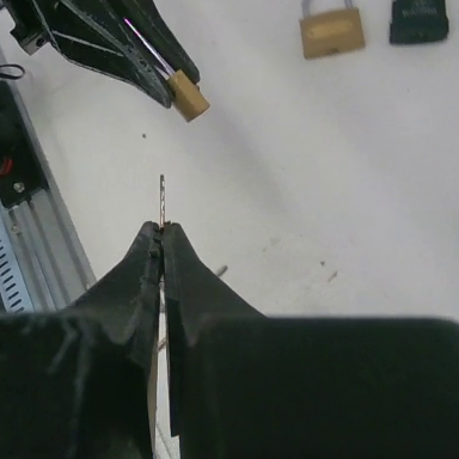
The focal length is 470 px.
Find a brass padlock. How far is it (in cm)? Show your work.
Pixel: (335, 31)
Endpoints: (300, 23), (357, 11)
Size in pixels = √((357 − 300)² + (23 − 11)²) = 58 px
Real size ≈ 6.4 cm
Depth = focal length × real size ÷ size in pixels = 470 × 6.4 ÷ 58 = 51.9 cm
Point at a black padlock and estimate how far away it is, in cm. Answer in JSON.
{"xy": [420, 17], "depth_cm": 49.2}
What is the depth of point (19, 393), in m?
0.031
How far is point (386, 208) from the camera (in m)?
0.469
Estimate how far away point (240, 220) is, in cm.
51.7
